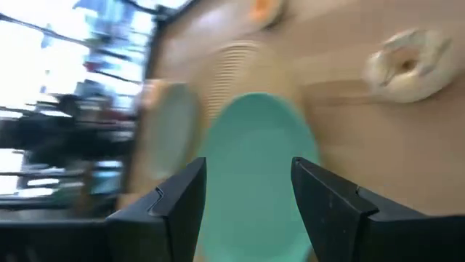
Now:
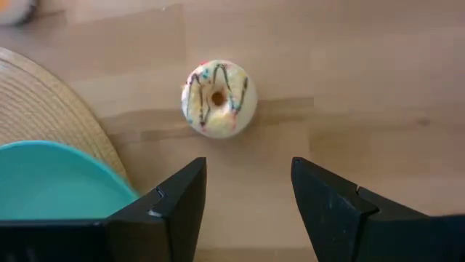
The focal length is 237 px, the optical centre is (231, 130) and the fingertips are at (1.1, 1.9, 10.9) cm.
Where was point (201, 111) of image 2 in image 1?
[387, 74]
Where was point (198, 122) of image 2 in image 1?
[381, 82]
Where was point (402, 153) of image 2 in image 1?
out of view
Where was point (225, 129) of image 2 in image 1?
[410, 90]
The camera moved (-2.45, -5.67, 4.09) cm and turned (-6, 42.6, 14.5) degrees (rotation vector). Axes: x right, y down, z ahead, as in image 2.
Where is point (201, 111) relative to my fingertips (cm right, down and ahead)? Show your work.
Match in image 1: (387, 74)
Lens distortion: small
Corrected for the turn = (387, 74) rotated by (6, -42.6, -14.5) degrees = (176, 44)
Shift in y = 44 − 111 = -67 px
Pixels from centre = 44 − 130 = -86 px
Depth = (focal length × move down − pixels from centre × move ahead) / shift = (237 × (-5.67) − (-86) × 4.09) / (-67) = (-1343.79 − (-351.74)) / (-67) = -992.05 / (-67) = 14.8 cm
Right of the camera = (x − centre x) × depth / focal length = (201 − 231) × 14.8 / 237 = -1.9 cm
Down from the camera = (y − centre y) × depth / focal length = (111 − 130) × 14.8 / 237 = -1.2 cm
Offset = (right, down, depth) − fingertips = (-1.9, -1.2, 14.8) − (1.1, 1.9, 10.9) = (-3.0, -3.1, 3.9) cm
Between the fingers? no
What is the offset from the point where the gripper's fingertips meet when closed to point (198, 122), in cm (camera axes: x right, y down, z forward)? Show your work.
Match in image 1: (381, 82)
Lens distortion: small
Corrected for the turn = (381, 82) rotated by (6, -42.6, -14.5) degrees = (173, 52)
Shift in y = 52 − 122 = -70 px
Pixels from centre = 52 − 130 = -78 px
Depth = (focal length × move down − pixels from centre × move ahead) / shift = (237 × (-5.67) − (-78) × 4.09) / (-70) = (-1343.79 − (-319.02)) / (-70) = -1024.77 / (-70) = 14.6 cm
Right of the camera = (x − centre x) × depth / focal length = (198 − 231) × 14.6 / 237 = -2.0 cm
Down from the camera = (y − centre y) × depth / focal length = (122 − 130) × 14.6 / 237 = -0.5 cm
Offset = (right, down, depth) − fingertips = (-2.0, -0.5, 14.6) − (1.1, 1.9, 10.9) = (-3.1, -2.4, 3.7) cm
Between the fingers? no
